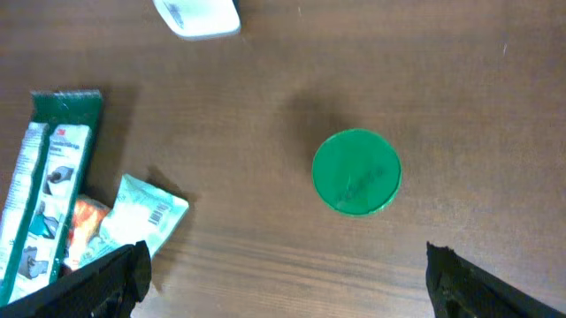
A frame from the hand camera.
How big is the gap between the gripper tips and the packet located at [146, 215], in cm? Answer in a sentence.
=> The gap from the gripper tips to the packet located at [146, 215] is around 25.9 cm.
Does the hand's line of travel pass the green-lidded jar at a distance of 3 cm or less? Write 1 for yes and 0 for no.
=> 0
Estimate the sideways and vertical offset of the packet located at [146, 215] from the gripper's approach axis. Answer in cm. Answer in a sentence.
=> The alignment correction needed for the packet located at [146, 215] in the end effector's frame is 14.6 cm left and 11.3 cm down.
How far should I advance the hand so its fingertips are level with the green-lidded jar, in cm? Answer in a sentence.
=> Along where the gripper points, the separation between its tips and the green-lidded jar is 12.1 cm.
